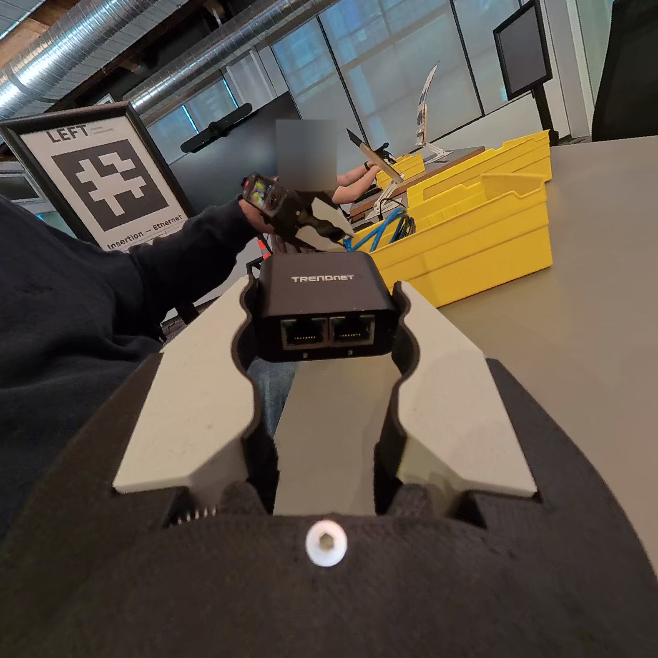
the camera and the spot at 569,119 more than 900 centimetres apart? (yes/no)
No
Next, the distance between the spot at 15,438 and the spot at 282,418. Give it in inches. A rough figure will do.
8 inches
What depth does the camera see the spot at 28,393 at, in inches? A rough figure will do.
10 inches
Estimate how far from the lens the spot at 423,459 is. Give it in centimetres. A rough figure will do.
7 centimetres
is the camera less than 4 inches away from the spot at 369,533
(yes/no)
Yes
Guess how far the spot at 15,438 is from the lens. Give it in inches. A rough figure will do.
9 inches
